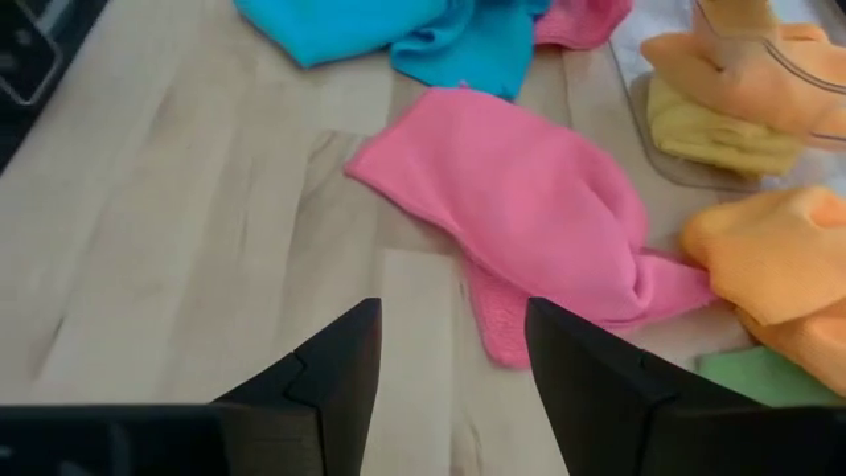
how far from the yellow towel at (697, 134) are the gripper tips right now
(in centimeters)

28.9cm

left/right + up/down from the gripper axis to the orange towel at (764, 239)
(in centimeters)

right 18.8cm; down 3.1cm

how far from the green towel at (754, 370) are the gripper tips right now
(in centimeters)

24.2cm

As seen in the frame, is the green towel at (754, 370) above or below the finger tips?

below

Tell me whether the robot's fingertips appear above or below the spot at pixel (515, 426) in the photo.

above

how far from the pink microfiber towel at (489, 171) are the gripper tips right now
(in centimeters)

16.5cm

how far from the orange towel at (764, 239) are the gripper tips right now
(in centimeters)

23.4cm

